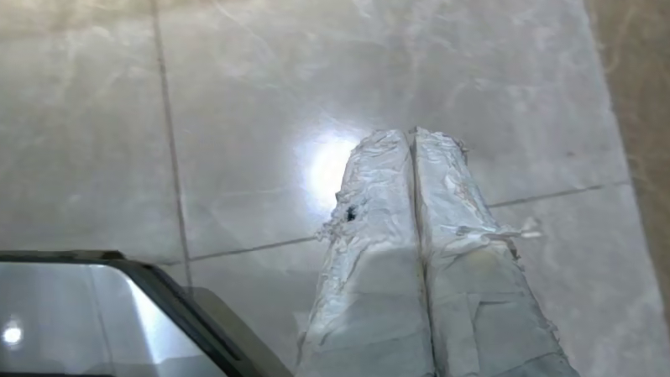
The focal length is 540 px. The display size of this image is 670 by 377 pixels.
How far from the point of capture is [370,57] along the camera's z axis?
669 millimetres

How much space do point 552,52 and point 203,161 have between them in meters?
0.455

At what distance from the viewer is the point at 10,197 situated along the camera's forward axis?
683 mm

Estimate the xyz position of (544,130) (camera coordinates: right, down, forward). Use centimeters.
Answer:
(25.7, -7.1, 64.2)

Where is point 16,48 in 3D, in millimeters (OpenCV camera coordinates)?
(-409, -181, 707)

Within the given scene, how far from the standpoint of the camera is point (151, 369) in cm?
44.9

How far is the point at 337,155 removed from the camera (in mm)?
676

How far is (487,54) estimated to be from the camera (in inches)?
25.95

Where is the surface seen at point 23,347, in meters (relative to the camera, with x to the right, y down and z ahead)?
(-0.248, 0.127, 0.440)

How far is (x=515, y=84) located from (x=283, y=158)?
0.989ft

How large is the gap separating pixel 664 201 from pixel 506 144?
0.184 meters

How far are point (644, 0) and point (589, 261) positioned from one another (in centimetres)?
29.7

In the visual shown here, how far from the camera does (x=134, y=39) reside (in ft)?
2.281

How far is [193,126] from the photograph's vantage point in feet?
2.215

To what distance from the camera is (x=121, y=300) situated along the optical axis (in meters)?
0.455

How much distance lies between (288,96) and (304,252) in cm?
19.3

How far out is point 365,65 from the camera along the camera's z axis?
2.193 feet

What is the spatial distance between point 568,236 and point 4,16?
76.7cm
